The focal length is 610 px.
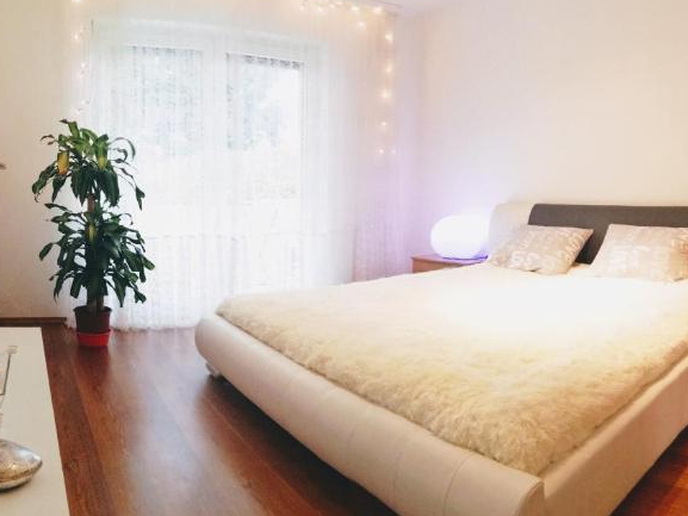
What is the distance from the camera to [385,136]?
5350 mm

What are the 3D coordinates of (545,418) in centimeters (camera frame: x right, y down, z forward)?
(51, 40, 150)

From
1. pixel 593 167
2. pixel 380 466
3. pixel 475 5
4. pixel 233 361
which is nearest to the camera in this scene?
pixel 380 466

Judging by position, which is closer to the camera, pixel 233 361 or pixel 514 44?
pixel 233 361

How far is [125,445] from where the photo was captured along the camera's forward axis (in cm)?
249

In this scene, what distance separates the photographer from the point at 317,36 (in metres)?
4.91

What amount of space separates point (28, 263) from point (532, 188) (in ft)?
12.1

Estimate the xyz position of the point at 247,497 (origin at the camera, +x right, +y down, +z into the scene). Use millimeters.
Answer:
(-305, 776, 2044)

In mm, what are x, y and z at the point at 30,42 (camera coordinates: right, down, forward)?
(-2107, -1467, 4372)

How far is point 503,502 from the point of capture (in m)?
1.33

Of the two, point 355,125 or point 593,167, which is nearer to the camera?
point 593,167

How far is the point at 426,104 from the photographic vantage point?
554cm

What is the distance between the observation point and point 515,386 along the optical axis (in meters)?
1.68

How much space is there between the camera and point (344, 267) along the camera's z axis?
519 centimetres

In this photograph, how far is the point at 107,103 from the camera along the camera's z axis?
4302 mm

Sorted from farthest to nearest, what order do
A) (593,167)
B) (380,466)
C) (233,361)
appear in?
(593,167) → (233,361) → (380,466)

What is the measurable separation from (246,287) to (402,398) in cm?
319

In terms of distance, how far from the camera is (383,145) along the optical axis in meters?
5.34

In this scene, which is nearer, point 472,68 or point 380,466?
point 380,466

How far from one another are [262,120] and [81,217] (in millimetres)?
1500

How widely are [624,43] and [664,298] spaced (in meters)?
2.05

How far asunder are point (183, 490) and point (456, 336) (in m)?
1.06

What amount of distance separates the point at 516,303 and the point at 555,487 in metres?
1.52
